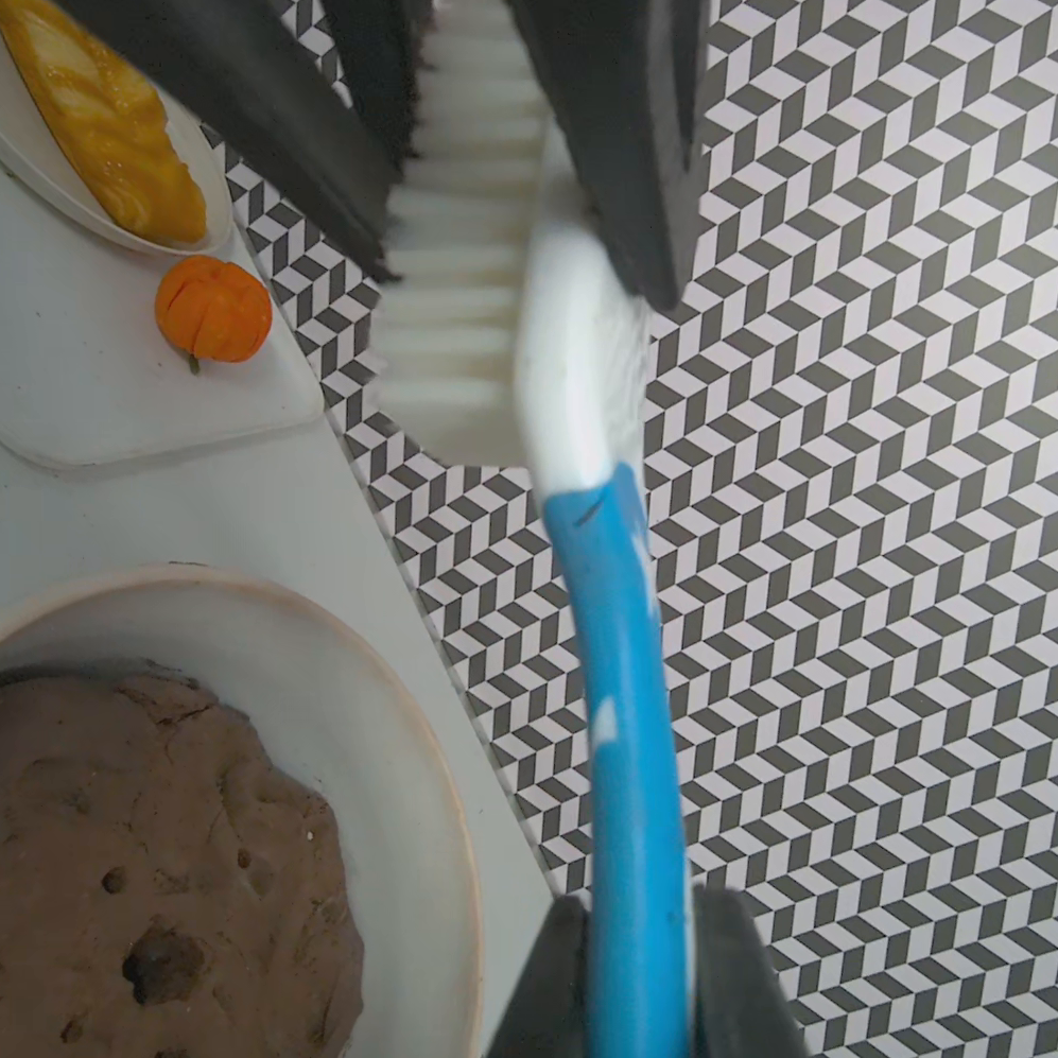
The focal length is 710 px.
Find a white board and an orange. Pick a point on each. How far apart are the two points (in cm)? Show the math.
White board: at (152, 394), depth ≈ 45.8 cm
Orange: at (213, 312), depth ≈ 47.6 cm
Difference in the image plane ≈ 6.2 cm
Depth difference = 47.6 - 45.8 = 1.8 cm
Straight-line distance = √(difference in the image plane² + depth difference²) = √(6.2² + 1.8²) = 6.5 cm
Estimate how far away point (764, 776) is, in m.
0.579
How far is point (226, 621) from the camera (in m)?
0.250
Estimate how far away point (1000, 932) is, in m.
0.543
